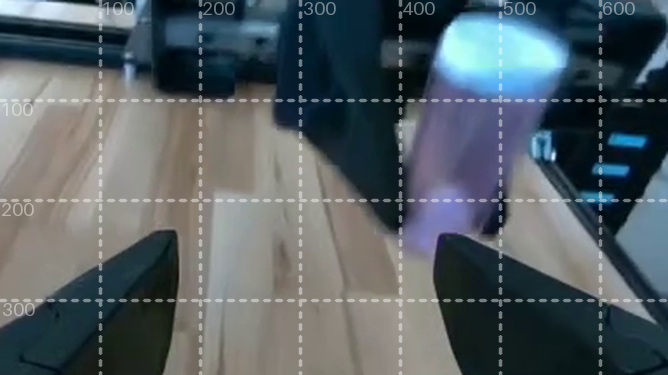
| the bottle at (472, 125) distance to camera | 4.9 in. |
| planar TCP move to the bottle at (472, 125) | Right 1.4 in, up 0.8 in. |
